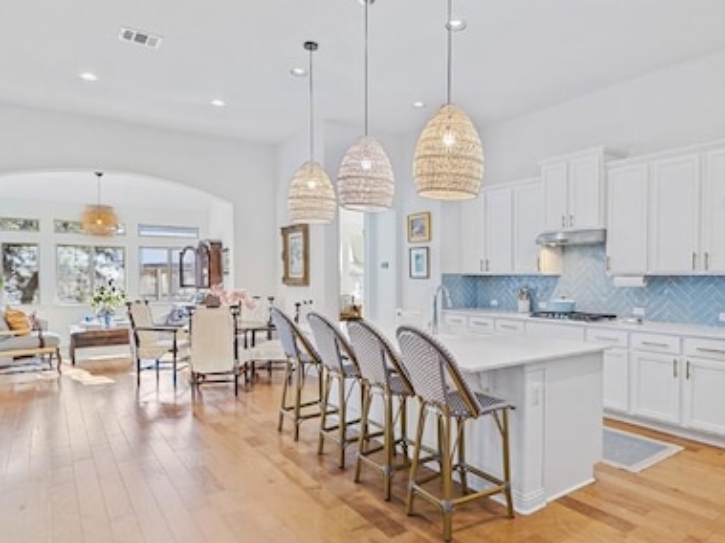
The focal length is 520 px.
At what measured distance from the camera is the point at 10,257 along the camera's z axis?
392 inches

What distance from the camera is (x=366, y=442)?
3.48 metres

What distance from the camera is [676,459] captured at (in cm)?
331

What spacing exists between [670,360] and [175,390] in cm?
508

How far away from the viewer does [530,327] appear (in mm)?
4926

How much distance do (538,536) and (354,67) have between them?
3.95 meters

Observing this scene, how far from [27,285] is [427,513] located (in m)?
9.48

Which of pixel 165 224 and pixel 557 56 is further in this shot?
pixel 165 224

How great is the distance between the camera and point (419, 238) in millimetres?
6522

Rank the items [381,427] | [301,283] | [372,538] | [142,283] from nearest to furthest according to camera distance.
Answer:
[372,538] → [381,427] → [301,283] → [142,283]

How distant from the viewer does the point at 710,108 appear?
393cm

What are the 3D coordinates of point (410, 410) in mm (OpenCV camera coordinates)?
(363, 992, 3710)

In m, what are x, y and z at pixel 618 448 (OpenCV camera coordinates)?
(1.88, 1.30, 3.56)

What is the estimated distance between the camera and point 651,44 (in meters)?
3.79

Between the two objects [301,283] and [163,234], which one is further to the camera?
[163,234]

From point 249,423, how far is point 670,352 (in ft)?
11.6

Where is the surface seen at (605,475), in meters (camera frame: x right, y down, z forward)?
(1.56, 1.30, 3.13)

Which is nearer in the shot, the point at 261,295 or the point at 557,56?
the point at 557,56

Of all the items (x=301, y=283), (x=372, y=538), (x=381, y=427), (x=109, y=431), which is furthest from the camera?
(x=301, y=283)

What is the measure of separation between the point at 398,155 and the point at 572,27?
3.43 meters

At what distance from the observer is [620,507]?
8.85 feet

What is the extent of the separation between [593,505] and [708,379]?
5.00 ft

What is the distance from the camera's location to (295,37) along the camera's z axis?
414 cm
